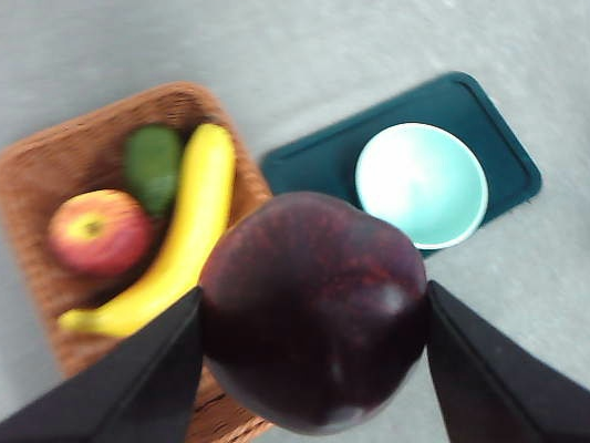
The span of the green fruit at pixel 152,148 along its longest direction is 74 mm.
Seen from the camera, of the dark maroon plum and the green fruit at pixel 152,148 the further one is the green fruit.
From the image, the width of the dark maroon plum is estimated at 51 mm.
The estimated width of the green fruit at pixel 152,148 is 44 mm.
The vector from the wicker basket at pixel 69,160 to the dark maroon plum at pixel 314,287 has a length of 409 mm.
